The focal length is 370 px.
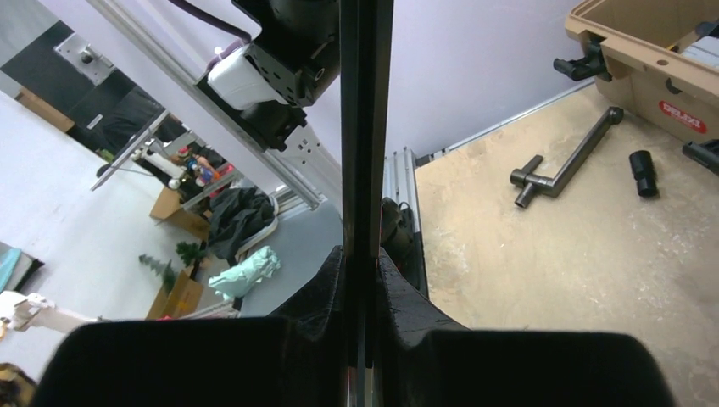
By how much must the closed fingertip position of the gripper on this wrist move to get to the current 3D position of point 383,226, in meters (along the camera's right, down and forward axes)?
(0.032, 0.006, 0.499)

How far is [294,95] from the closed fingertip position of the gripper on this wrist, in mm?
176

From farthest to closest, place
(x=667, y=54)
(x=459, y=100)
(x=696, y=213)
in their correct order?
1. (x=459, y=100)
2. (x=696, y=213)
3. (x=667, y=54)

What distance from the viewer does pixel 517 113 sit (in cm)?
82.8

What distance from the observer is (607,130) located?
2.062ft

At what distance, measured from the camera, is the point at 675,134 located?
545 millimetres

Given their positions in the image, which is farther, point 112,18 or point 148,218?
point 148,218

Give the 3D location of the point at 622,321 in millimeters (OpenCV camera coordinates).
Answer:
(319, 141, 453)

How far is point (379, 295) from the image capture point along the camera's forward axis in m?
0.11

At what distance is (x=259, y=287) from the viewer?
3.057 ft

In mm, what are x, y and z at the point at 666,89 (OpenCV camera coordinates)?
(396, -157, 479)

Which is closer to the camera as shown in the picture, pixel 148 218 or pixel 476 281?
pixel 476 281

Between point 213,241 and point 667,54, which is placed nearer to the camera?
point 667,54

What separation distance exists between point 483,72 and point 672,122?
34.8cm

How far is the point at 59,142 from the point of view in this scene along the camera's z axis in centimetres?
233.2

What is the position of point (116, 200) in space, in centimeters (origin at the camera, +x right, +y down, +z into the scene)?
(-172.1, -5.6, 251.3)

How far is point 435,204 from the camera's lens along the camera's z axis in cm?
76.3

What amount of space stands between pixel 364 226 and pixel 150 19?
2.781 feet

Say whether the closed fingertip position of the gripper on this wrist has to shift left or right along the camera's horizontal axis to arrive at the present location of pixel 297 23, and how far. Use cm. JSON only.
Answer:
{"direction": "left", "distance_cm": 4.2}

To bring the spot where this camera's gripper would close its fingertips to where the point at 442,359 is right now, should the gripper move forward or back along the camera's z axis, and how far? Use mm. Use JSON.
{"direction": "back", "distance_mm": 108}

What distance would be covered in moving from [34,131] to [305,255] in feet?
7.79

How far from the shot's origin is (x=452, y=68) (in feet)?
2.50

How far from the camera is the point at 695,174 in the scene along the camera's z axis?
0.51m

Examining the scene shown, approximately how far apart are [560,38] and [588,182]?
0.31 metres

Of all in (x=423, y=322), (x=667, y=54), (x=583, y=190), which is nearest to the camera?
(x=423, y=322)

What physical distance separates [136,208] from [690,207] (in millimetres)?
2986

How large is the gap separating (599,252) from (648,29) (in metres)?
0.41
